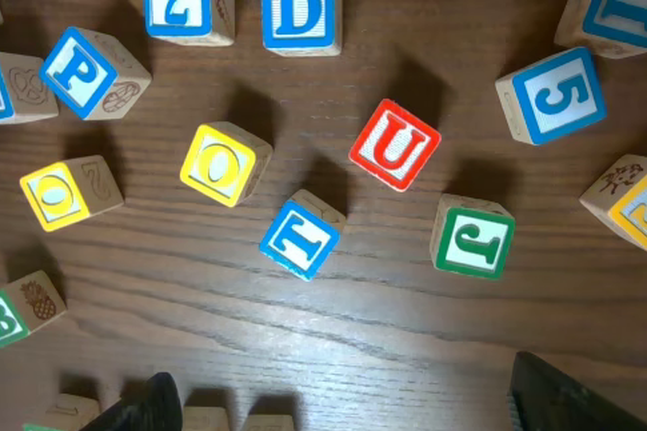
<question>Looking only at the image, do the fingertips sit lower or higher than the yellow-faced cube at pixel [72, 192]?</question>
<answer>Lower</answer>
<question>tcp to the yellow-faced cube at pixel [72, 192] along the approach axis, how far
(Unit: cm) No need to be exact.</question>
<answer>13 centimeters</answer>
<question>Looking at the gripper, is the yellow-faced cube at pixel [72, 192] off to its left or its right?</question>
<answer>Left</answer>
